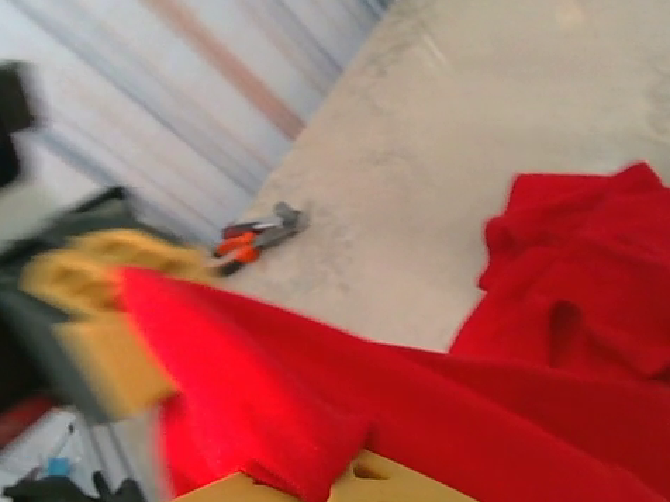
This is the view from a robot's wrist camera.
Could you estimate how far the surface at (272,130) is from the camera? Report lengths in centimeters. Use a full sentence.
The surface at (272,130) has a depth from the camera of 83.6 cm.
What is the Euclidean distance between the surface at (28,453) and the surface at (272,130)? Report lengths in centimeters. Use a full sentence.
As the crow flies, the surface at (28,453) to the surface at (272,130) is 58.4 cm.
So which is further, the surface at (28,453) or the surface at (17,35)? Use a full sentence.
Out of the surface at (28,453) and the surface at (17,35), the one further from the camera is the surface at (28,453).
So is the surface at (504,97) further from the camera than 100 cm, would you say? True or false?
false
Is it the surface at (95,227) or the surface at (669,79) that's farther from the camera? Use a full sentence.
Comparing the surface at (95,227) with the surface at (669,79), the object at greater depth is the surface at (669,79).
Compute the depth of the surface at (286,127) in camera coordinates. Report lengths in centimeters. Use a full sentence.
Relative to the camera, the surface at (286,127) sits at a depth of 84.8 cm.
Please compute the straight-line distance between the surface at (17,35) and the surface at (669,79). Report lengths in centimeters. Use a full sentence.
Measured point to point, the surface at (17,35) and the surface at (669,79) are 66.5 cm apart.
